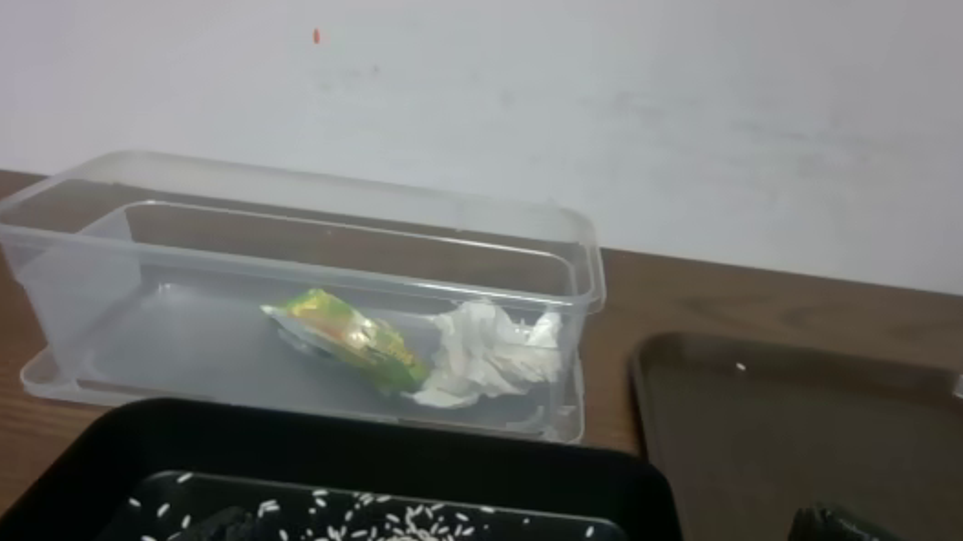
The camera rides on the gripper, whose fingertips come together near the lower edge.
> Which side would I find the brown serving tray near [786, 426] on relative to my fingers, left or right?
Right.
> gripper has to go left to reach the black tray near [258, 454]?
Yes.
